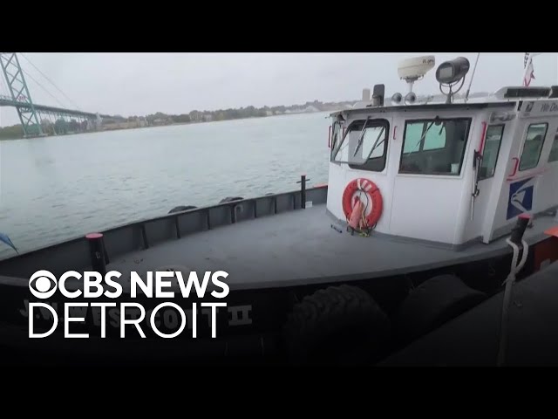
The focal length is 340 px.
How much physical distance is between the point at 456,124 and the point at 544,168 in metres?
2.14

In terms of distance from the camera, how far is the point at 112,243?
5.01m

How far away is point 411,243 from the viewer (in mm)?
4777

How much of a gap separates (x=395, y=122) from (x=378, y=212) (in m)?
1.25

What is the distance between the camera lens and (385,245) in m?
4.80

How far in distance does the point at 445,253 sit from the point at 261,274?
7.94ft

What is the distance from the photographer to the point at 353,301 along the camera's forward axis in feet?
10.1

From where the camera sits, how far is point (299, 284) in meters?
3.14

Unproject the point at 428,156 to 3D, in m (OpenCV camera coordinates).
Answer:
(1.95, -0.69, 4.46)

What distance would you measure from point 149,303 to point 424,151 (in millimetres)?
3715

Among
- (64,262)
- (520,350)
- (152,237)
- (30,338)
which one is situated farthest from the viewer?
(152,237)

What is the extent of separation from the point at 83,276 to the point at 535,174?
6400 millimetres

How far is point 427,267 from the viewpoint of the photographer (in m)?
3.55

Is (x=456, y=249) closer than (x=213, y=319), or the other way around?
(x=213, y=319)

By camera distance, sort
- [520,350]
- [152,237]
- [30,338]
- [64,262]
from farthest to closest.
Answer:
[152,237]
[64,262]
[30,338]
[520,350]

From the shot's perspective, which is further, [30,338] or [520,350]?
[30,338]

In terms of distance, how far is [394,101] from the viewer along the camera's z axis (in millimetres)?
4613

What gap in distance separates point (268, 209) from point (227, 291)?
13.1 ft

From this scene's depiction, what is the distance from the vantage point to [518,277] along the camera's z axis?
14.7ft

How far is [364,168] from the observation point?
4.97 m

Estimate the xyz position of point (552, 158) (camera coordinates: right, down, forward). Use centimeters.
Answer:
(432, -81, 541)

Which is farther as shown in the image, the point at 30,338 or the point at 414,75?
the point at 414,75

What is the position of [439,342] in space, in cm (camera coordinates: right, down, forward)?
(123, 102, 262)
